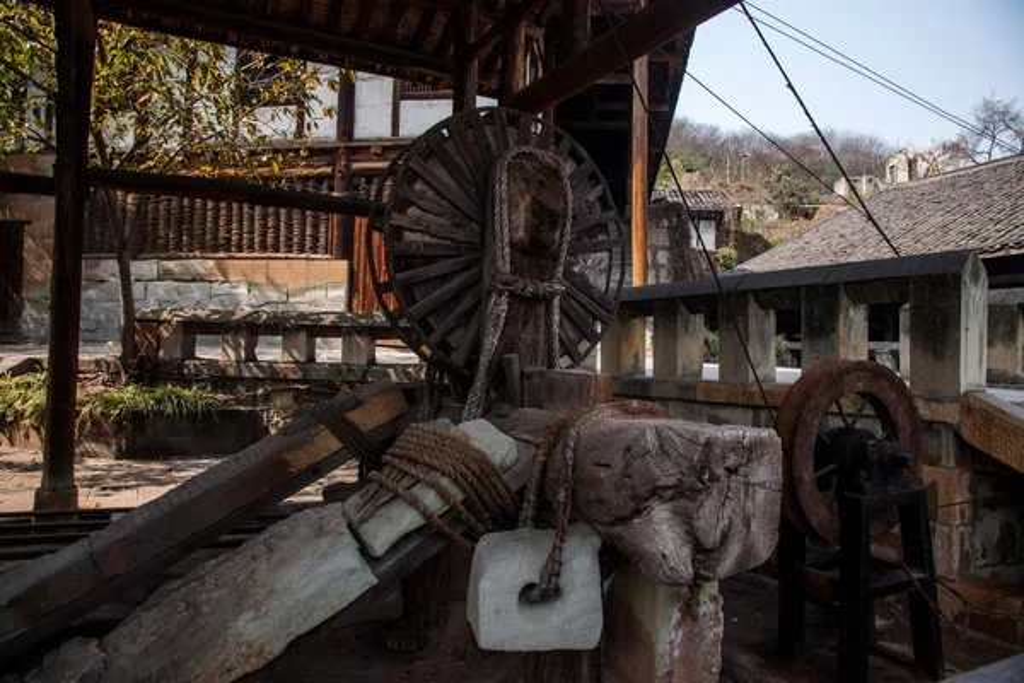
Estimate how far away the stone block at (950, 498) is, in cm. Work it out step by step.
Endpoints: (947, 467), (947, 524)
True size ≈ 29.1 cm
Size in pixels = 524 − 467 = 57 px
Focal length ≈ 680 px
Distance = focal length × true size ÷ size in pixels = 680 × 29.1 ÷ 57 = 347.2 cm
